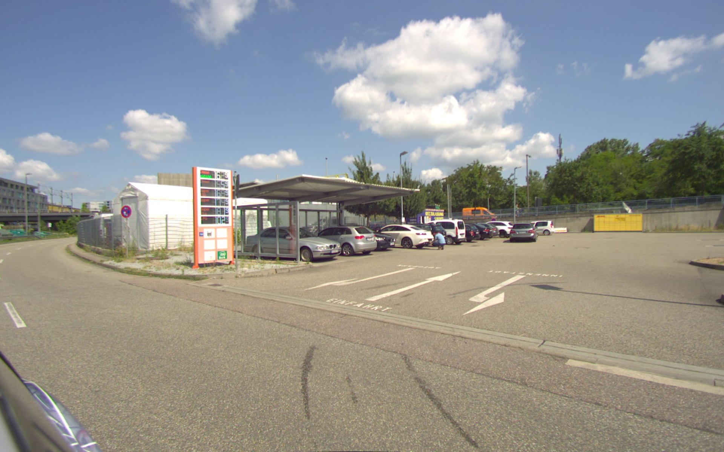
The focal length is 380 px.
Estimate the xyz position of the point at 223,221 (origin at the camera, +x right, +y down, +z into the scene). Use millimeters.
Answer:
(-5015, -133, 14244)

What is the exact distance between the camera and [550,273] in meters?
10.6

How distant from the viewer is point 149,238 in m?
20.3

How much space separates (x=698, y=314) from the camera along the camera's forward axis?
19.5 feet

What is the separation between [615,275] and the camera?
9961 mm

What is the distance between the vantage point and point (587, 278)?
32.0ft

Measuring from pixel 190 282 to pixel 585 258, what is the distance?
43.9 ft

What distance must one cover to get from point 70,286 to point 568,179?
49.9 metres

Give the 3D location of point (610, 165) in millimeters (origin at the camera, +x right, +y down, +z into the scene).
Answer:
(52068, -11795, 77193)

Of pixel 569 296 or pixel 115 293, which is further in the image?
pixel 115 293

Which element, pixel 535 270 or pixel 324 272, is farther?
pixel 324 272

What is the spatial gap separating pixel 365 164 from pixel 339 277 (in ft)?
62.3

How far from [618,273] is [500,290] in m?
4.34

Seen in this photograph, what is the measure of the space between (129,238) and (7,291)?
41.8 feet

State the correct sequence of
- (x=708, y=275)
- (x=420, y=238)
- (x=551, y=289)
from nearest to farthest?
(x=551, y=289)
(x=708, y=275)
(x=420, y=238)

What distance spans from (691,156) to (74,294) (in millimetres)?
52886

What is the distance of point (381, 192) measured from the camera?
20.1 meters

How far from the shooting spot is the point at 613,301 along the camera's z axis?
692 centimetres

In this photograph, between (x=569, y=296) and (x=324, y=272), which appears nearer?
(x=569, y=296)

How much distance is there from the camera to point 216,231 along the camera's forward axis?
46.0 ft

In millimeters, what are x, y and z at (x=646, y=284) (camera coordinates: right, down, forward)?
(6546, 1310, 8502)

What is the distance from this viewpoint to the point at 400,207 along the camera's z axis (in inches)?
1309

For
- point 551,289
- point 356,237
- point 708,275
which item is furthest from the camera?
point 356,237
